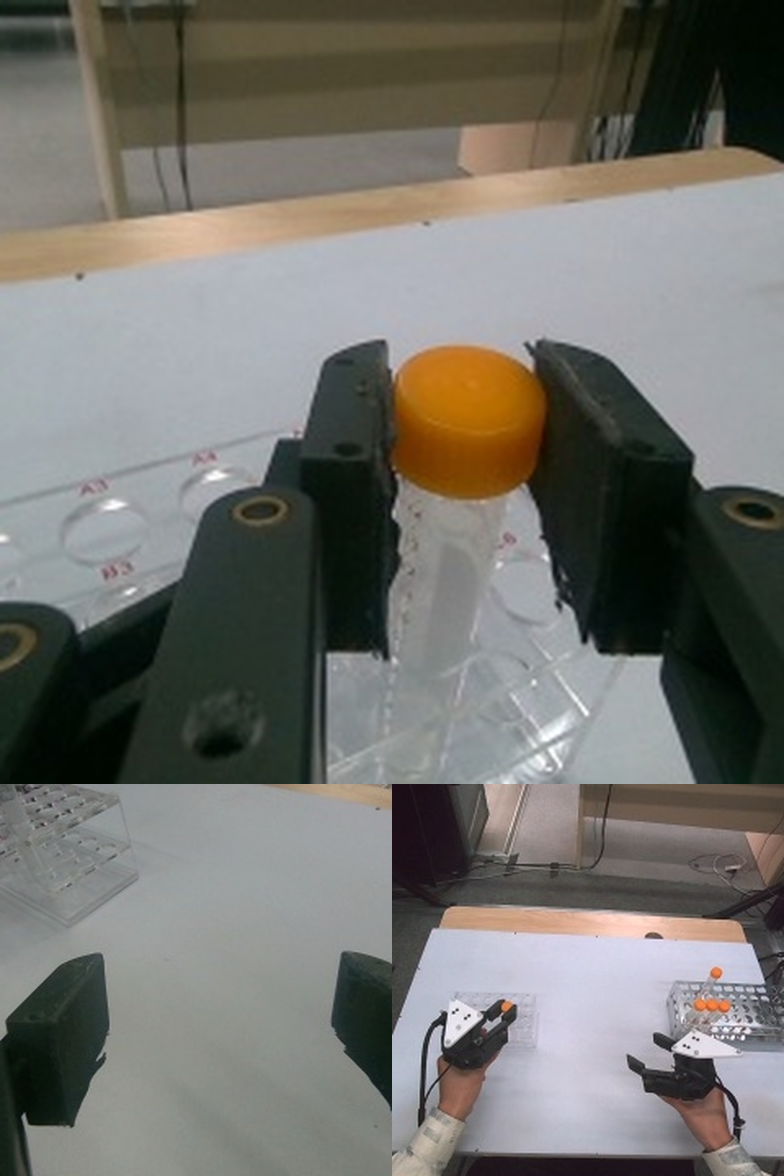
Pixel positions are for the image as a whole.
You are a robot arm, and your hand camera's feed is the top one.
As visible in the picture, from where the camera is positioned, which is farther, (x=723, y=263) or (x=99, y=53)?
(x=99, y=53)

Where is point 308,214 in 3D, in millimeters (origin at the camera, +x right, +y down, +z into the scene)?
(-56, -120, 476)

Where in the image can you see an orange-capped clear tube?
(465, 429)

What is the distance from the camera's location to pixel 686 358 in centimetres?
33.8

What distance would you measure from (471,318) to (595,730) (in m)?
0.207

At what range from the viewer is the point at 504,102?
166.7 centimetres

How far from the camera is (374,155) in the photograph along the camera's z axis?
240.9 centimetres

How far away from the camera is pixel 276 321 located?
33.5 centimetres

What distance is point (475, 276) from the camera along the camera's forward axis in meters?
0.386

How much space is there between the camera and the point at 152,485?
15.3 centimetres

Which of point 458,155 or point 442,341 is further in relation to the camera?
point 458,155

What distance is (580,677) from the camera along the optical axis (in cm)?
20.1

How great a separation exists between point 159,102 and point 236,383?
130.3 cm

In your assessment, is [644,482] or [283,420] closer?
[644,482]

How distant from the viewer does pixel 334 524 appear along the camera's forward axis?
0.077 metres

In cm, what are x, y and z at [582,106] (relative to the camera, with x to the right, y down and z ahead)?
(46.7, -69.8, 172.8)

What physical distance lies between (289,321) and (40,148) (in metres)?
2.408

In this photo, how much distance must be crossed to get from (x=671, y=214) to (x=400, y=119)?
4.084 feet
